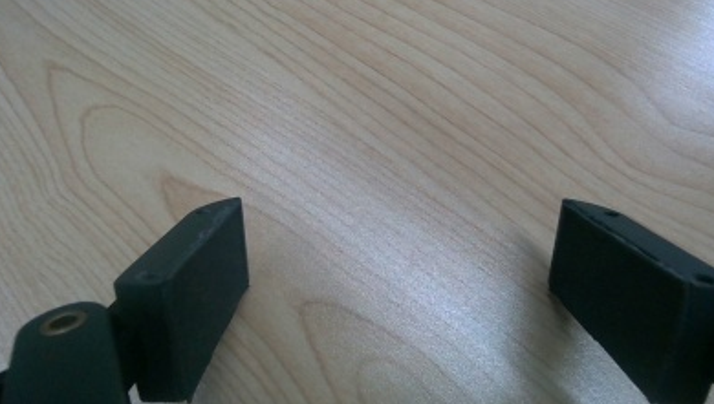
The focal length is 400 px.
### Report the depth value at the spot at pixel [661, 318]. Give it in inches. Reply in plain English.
The distance between the lens and the spot at pixel [661, 318] is 2.4 in.

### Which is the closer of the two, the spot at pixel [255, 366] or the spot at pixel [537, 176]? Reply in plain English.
Depth-wise, of the spot at pixel [255, 366] and the spot at pixel [537, 176], the nearer is the spot at pixel [255, 366].

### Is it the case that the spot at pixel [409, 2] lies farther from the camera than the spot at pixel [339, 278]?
yes

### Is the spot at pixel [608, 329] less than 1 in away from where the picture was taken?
no

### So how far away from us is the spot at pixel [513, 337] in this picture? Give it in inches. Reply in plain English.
From the viewpoint of this photo, the spot at pixel [513, 337] is 3.7 in away.

